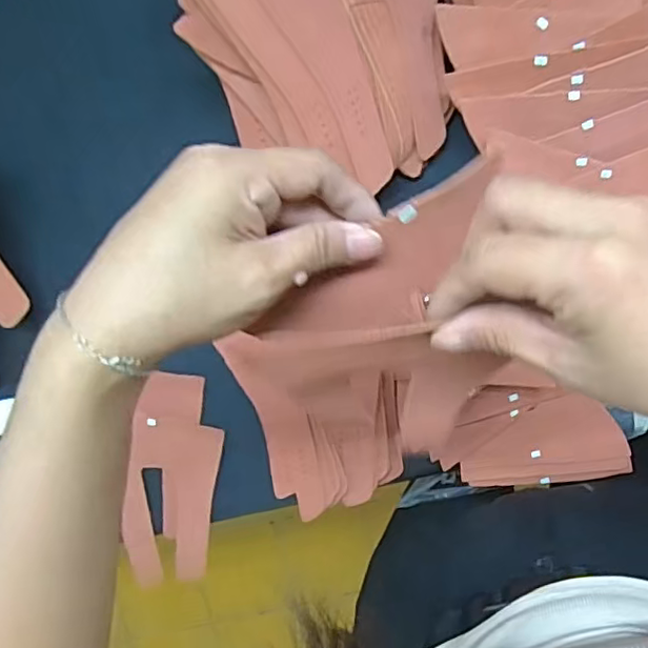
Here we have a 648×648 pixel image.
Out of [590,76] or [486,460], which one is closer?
[590,76]

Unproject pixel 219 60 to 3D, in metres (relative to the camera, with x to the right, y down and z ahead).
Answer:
(-0.067, -0.179, 0.504)

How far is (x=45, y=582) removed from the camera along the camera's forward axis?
0.265m

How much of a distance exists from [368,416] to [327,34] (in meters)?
0.288

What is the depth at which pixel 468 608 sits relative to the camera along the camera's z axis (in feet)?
1.291

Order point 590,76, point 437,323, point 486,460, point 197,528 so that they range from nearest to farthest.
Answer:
1. point 437,323
2. point 590,76
3. point 486,460
4. point 197,528

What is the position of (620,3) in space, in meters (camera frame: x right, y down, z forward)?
(0.220, -0.229, 0.476)

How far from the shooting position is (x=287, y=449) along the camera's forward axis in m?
0.561

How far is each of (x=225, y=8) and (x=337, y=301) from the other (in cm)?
27.3

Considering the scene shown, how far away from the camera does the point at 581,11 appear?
0.477 meters

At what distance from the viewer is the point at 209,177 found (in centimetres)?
24.9

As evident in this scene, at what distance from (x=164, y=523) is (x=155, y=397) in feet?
0.392

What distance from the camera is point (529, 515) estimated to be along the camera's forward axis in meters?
0.429

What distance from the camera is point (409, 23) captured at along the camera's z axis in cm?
49.0

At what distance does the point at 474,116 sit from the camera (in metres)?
0.494

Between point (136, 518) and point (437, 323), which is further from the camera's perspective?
point (136, 518)

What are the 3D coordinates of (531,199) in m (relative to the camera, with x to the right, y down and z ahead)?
(0.073, -0.042, 0.219)

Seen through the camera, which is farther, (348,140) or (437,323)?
(348,140)

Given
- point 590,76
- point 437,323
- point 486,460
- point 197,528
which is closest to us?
point 437,323

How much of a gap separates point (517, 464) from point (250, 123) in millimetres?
349

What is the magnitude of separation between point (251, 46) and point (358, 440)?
307 mm

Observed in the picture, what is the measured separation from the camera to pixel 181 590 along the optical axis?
584 millimetres

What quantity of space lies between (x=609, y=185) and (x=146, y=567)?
525 mm
